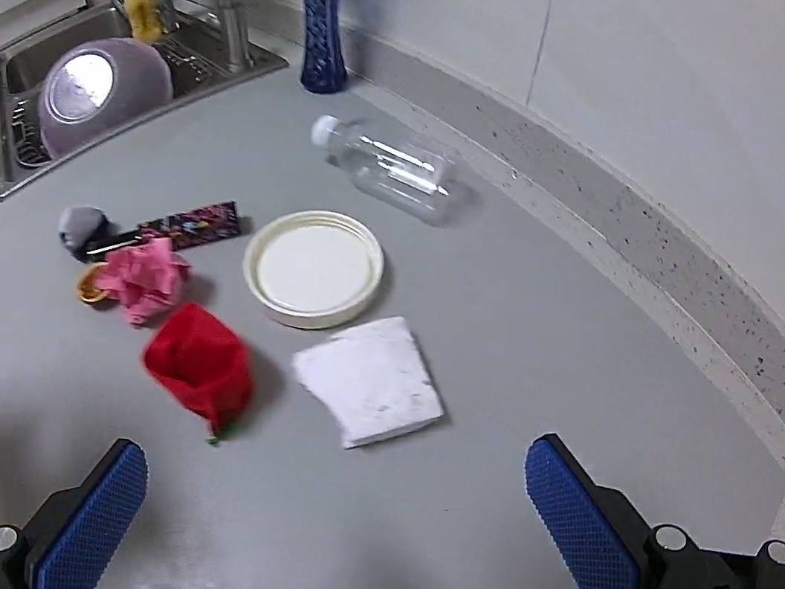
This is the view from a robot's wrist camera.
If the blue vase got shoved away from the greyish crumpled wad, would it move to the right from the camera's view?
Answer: Yes.
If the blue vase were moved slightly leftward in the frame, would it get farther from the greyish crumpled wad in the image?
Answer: No.
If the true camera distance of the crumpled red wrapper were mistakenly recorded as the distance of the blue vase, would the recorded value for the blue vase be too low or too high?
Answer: Too low.
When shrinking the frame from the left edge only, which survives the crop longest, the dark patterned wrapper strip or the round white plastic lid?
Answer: The round white plastic lid.
